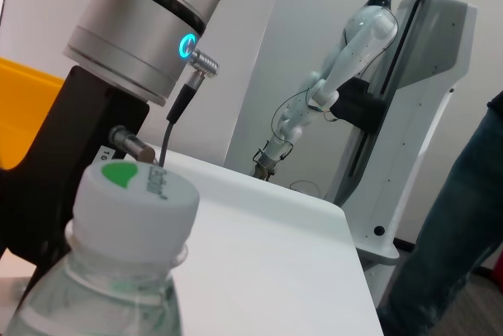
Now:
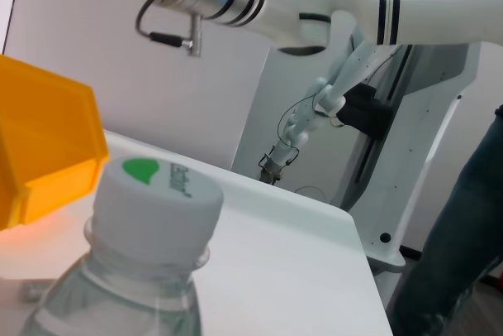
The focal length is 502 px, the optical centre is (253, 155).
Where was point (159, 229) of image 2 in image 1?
[136, 230]
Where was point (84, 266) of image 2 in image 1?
[67, 265]
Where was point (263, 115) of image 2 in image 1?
[257, 110]
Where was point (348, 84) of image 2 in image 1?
[341, 79]
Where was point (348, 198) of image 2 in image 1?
[342, 192]
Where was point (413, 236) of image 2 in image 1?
[406, 228]
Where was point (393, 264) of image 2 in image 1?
[387, 257]
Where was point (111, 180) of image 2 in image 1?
[90, 184]
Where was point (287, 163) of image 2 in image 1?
[281, 158]
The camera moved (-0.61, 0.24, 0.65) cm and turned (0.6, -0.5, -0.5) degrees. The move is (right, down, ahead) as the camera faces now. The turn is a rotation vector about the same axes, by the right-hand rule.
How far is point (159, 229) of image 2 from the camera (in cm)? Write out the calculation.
Match in image 1: (136, 230)
Lens distortion: small
With the camera's turn undone = (136, 230) rotated by (-0.6, 0.5, 0.5) degrees = (140, 234)
Shift in x = 140 - 159 = -19 px
Pixels from centre = 140 - 253 = -113 px
Depth = (focal length × move right - pixels from centre × move ahead) / shift = (502 × (-0.61) - (-113) × 0.65) / (-19) = (-306.22 - (-73.45)) / (-19) = -232.77 / (-19) = 12.3 cm
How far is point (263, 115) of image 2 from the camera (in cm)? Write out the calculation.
Match in image 1: (257, 110)
Lens distortion: small
With the camera's turn undone = (257, 110) rotated by (-0.6, 0.5, 0.5) degrees = (262, 115)
Shift in x = 262 - 263 = -1 px, too small to triangulate
Depth ≈ 265.6 cm
